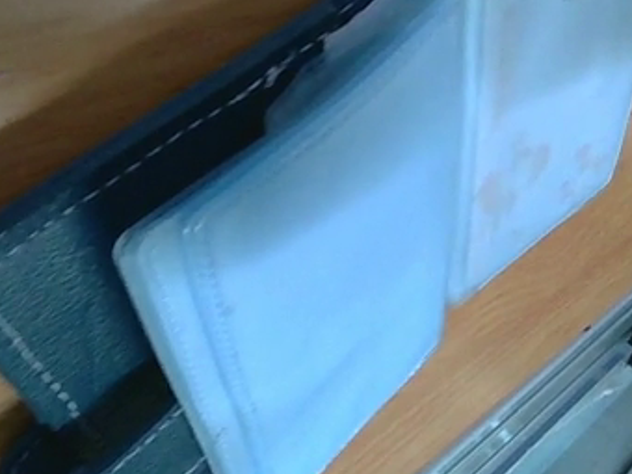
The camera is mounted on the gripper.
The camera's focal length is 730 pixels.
- Is the surface at (103, 97) more than 4 inches from where the picture was taken?
- nope
- Give me the depth of the surface at (153, 103). Give it in inches. Reply in plain English.
- I'd say 3.5 inches.
- Estimate depth: the surface at (118, 289). Give it in inches. Reply in plain English.
- I'd estimate 3.6 inches.
